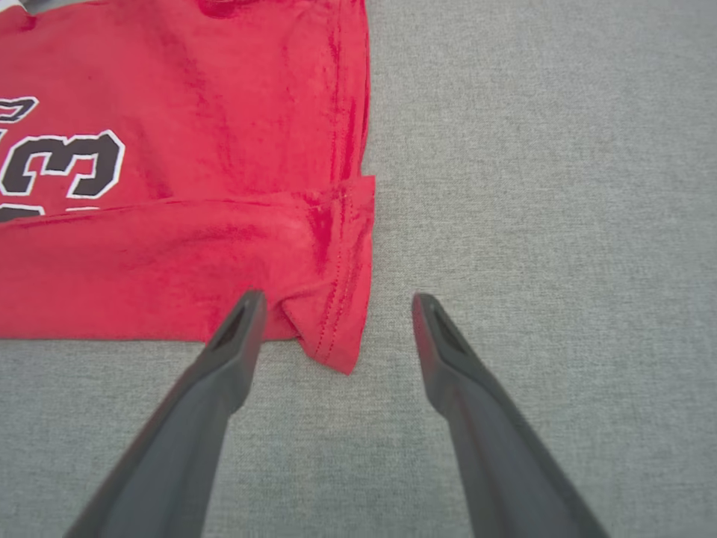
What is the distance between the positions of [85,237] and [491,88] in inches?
9.46

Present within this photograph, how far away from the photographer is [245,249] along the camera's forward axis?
170mm

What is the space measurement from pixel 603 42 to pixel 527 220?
145 millimetres

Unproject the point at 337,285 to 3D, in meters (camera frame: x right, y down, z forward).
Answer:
(-0.009, 0.007, 0.159)

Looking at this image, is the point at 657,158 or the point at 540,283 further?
the point at 657,158

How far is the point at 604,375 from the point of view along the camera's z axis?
0.555 feet

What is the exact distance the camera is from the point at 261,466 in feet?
0.519

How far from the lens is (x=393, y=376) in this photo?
0.168 metres

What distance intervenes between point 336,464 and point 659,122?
25.2 centimetres

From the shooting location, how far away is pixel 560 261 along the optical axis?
0.609ft

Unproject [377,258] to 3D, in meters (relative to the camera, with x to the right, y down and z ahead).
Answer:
(0.009, -0.005, 0.184)

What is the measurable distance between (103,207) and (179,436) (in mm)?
176

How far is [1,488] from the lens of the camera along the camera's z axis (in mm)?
154

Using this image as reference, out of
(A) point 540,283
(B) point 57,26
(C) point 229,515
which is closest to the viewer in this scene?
(C) point 229,515

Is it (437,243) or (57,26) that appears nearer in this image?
(437,243)

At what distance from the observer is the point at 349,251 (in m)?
0.164

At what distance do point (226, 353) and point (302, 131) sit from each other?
158mm

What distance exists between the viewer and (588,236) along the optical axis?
0.623ft

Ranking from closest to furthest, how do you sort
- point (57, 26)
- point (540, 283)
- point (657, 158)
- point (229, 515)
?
1. point (229, 515)
2. point (540, 283)
3. point (657, 158)
4. point (57, 26)

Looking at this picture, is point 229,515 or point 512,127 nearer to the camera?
point 229,515

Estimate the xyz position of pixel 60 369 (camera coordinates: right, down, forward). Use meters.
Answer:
(-0.148, 0.050, 0.167)

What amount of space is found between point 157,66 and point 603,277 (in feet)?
0.927

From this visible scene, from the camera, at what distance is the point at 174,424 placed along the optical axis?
0.061 metres
